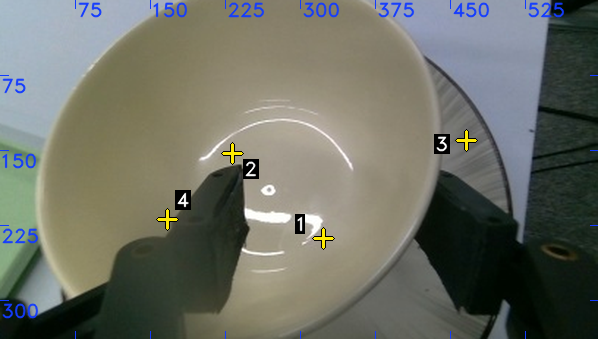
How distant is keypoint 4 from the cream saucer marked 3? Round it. About 13 cm
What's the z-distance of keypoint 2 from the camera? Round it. About 15 cm
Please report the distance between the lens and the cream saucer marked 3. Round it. About 13 cm
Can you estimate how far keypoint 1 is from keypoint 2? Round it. About 6 cm
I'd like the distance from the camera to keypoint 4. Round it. About 12 cm
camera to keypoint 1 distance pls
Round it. About 13 cm
